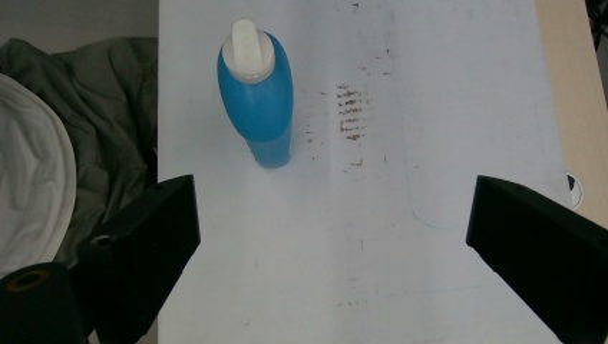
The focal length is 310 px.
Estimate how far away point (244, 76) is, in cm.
20.1
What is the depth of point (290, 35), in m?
0.403
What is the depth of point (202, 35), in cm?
39.9
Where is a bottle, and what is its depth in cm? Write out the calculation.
Pixel: (254, 73)
Edge pixels: (222, 99), (292, 87)
Apparent size = √((292 − 222)² + (99 − 87)²) = 71 px
Actual size ≈ 5.0 cm
Depth = focal length × actual size ÷ apparent size = 310 × 5.0 ÷ 71 = 21.8 cm
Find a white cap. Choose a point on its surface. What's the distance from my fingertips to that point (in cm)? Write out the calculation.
Where the fingertips would meet: pixel (328, 189), depth ≈ 11.2 cm
White cap: pixel (247, 49), depth ≈ 19.3 cm
Forward = object depth − fingertip depth = 19.3 − 11.2 = 8.1 cm
Right of the fingertips ≈ -4.4 cm
Down from the fingertips ≈ -8.2 cm
Straight-line distance = √(forward² + right² + down²) = √(8.1² + (-4.4)² + (-8.2)²) = 12.3 cm
